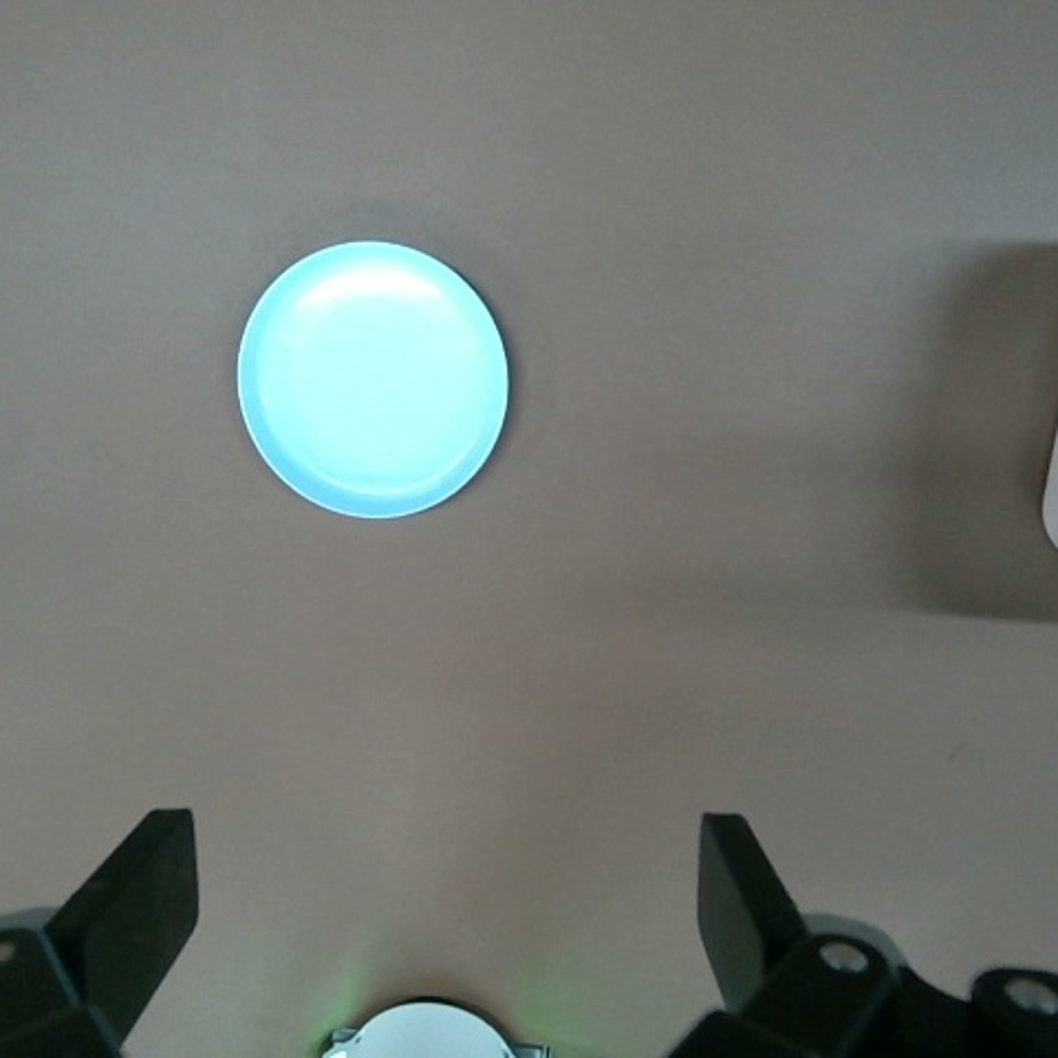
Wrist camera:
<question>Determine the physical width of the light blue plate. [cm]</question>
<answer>That'd be about 18.4 centimeters.</answer>
